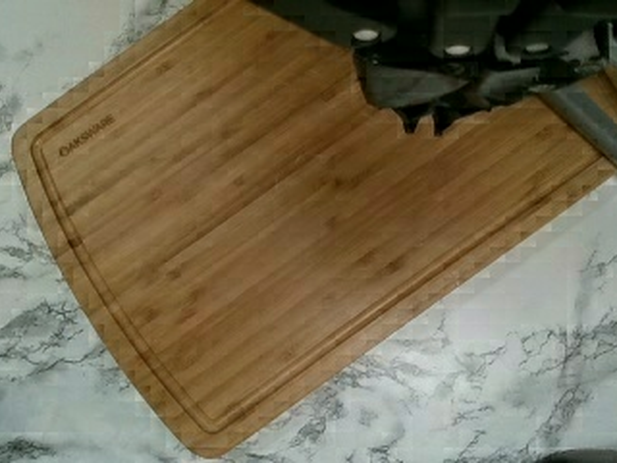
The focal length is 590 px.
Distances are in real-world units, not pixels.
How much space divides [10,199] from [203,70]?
18.8cm

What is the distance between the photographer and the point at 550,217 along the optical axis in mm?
409

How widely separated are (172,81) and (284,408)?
26.0cm

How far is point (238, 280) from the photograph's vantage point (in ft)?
1.403

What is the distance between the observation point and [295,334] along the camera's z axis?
1.370ft

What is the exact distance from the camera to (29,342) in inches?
18.08

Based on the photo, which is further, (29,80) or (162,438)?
(29,80)

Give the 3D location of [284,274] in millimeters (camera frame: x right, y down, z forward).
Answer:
(-17, 31, 424)

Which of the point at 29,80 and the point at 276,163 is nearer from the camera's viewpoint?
the point at 276,163

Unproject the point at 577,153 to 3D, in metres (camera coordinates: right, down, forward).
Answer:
(0.187, -0.054, 0.412)

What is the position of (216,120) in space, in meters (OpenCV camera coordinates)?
(-0.069, -0.084, 0.451)

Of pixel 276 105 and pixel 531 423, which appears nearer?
pixel 531 423

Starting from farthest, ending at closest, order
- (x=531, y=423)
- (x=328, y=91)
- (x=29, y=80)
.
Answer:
(x=29, y=80) > (x=328, y=91) > (x=531, y=423)

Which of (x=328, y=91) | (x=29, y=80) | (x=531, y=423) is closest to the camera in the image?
(x=531, y=423)

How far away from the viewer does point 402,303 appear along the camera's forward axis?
0.411m

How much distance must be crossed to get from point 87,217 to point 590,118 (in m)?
0.367

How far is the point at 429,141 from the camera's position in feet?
1.400

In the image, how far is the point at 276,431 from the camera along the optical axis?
0.425 m

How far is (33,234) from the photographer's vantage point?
1.562 ft

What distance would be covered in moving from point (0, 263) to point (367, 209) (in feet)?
0.956

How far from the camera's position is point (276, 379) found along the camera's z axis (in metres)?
0.415

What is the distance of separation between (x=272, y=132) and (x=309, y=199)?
0.059 meters

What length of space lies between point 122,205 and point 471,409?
293mm
